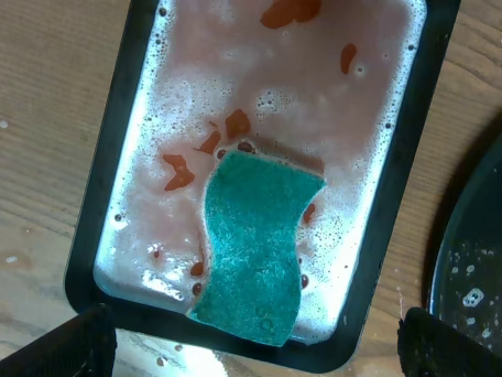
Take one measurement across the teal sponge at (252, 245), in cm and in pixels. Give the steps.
Physical size ≈ 11.5 cm
Opposite edges: (234, 334), (271, 159)
Size in pixels = √((271 − 234)² + (334 − 159)²) = 179 px
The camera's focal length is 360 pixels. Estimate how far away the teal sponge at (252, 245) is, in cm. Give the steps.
Depth = focal length × physical size / size in pixels = 360 × 11.5 / 179 = 23.1 cm
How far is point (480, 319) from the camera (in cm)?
26.7
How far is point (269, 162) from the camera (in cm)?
22.7
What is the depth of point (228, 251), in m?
0.230
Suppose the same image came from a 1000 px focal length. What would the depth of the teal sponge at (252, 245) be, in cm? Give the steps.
Depth = focal length × physical size / size in pixels = 1000 × 11.5 / 179 = 64.2 cm
